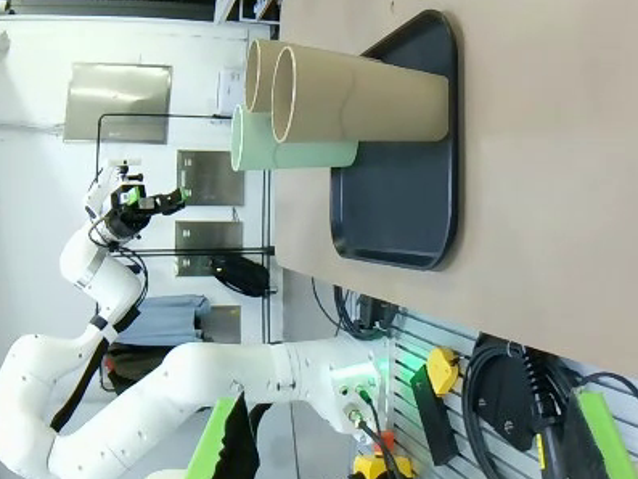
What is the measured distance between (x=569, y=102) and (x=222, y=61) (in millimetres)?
4361

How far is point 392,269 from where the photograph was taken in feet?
2.171

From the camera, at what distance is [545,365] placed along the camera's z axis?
59.6 centimetres

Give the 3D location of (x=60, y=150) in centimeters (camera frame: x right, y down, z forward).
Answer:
(-196.5, -66.6, 409.0)

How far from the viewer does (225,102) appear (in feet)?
14.563

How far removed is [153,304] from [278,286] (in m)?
0.991

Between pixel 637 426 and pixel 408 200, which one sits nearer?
pixel 637 426

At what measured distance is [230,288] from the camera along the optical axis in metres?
4.319

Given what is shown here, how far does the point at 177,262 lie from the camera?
4.369 m

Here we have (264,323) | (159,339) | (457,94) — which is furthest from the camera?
(264,323)

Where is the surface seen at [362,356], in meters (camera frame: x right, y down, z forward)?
(0.076, 0.211, 1.040)

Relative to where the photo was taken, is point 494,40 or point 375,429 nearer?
point 494,40

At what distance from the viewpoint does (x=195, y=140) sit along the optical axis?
4.379 m

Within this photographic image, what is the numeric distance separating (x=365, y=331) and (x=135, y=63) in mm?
3863

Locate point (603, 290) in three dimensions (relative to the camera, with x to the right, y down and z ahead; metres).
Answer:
(0.185, 0.033, 0.348)

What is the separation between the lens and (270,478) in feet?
14.590

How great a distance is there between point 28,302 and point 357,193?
13.016 ft

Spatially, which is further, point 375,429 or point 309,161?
point 375,429

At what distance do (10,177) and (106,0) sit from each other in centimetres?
155.4

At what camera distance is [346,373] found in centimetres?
102.3

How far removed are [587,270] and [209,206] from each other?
13.711ft

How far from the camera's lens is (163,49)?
14.159 ft

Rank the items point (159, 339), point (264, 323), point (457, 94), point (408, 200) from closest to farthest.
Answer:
point (457, 94), point (408, 200), point (159, 339), point (264, 323)
